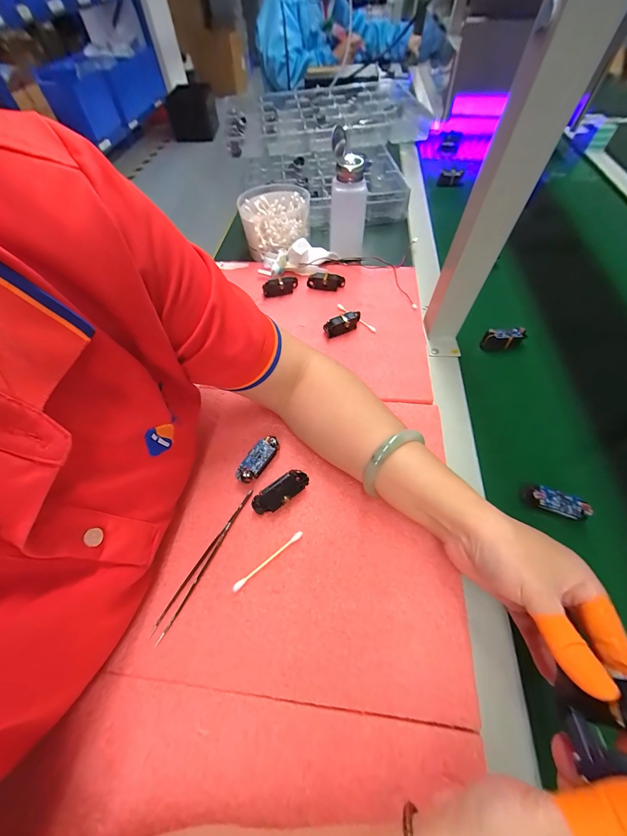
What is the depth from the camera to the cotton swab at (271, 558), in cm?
26.3
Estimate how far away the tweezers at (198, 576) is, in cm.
26.5
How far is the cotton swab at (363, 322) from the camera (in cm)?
42.2
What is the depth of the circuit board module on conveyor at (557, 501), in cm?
27.6
